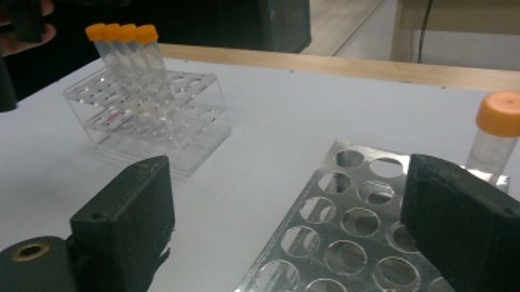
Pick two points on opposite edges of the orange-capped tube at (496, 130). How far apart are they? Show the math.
Actual size ~ 2.0 cm
Edges: (478, 118), (516, 143)
Apparent size = sqrt((516 - 478)**2 + (143 - 118)**2) = 45 px
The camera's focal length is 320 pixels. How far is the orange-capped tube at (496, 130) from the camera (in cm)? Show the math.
Distance from the camera = focal length * actual size / apparent size = 320 * 2.0 / 45 = 14.2 cm
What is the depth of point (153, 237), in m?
0.085
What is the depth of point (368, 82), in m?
0.418
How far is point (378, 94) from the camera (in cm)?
39.5
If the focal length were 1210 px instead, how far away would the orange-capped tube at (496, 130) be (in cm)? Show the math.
Distance from the camera = focal length * actual size / apparent size = 1210 * 2.0 / 45 = 53.8 cm
